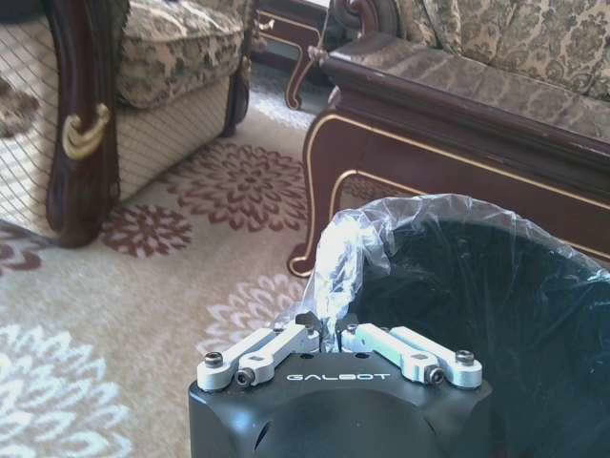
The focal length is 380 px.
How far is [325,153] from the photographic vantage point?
0.731 metres

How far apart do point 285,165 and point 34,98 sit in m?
0.910

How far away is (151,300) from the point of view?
74.6cm

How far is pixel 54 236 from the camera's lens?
736 mm

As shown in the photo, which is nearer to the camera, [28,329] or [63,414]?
[63,414]

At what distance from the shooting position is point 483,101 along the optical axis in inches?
24.08

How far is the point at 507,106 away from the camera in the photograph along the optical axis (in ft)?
2.069

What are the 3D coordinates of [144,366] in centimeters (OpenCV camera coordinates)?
(-27.3, 22.2, 63.3)

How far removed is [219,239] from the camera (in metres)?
0.946

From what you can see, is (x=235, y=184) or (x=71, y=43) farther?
(x=235, y=184)

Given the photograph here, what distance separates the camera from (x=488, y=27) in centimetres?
189.5

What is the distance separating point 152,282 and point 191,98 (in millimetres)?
540

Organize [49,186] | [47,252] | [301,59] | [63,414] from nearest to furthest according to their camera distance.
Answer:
[63,414], [49,186], [47,252], [301,59]

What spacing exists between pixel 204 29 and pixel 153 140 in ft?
0.970

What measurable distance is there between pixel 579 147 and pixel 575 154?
0.016 metres

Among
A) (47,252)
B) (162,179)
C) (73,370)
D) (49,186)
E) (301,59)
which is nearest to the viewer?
(73,370)

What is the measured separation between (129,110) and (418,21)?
52.80 inches

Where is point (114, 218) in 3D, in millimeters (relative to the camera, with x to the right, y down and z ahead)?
(-464, -43, 909)

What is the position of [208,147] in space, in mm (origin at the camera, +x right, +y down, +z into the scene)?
(-345, -312, 1328)

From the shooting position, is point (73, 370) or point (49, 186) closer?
point (73, 370)

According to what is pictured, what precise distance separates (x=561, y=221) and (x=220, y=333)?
672 mm

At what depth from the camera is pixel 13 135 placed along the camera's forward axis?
19.85 inches

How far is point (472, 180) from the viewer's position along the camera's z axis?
68.4cm
